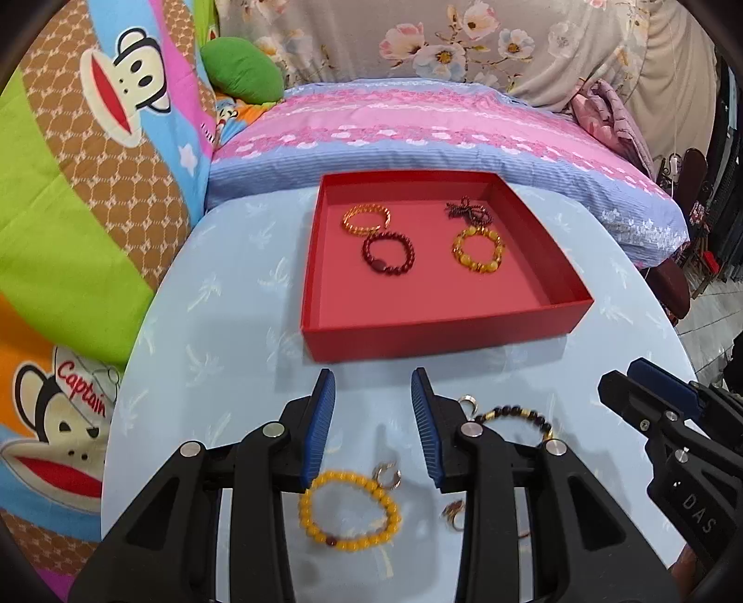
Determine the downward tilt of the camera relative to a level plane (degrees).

51

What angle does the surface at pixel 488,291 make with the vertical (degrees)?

89

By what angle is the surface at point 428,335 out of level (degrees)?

89

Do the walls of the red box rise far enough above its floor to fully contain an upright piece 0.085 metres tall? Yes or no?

No.

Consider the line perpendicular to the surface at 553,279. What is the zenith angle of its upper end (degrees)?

84

